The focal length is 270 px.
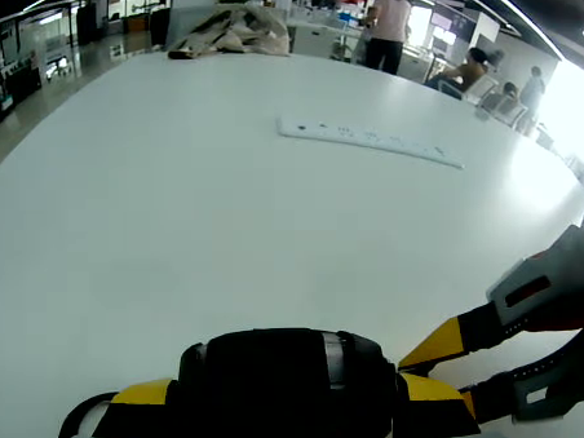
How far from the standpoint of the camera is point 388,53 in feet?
7.632

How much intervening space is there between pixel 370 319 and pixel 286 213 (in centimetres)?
11.1

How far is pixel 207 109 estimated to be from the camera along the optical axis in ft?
1.202

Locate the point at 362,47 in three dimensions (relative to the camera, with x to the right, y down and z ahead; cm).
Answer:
(74.0, -189.6, 248.9)

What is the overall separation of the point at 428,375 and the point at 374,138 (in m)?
0.320

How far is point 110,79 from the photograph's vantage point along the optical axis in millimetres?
479

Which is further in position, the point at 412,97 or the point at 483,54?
the point at 483,54

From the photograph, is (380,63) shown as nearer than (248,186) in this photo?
No

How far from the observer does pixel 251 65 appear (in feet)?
1.925

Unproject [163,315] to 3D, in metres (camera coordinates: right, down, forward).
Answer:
(-0.082, 0.059, 0.152)

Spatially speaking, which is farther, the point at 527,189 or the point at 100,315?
the point at 527,189

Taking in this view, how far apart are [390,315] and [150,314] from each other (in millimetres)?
164

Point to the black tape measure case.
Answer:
(287,384)

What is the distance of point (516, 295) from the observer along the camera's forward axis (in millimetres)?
103

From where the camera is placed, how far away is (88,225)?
0.622ft

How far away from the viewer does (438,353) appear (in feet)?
0.402

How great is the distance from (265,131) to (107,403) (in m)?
0.323

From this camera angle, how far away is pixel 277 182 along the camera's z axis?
262 mm
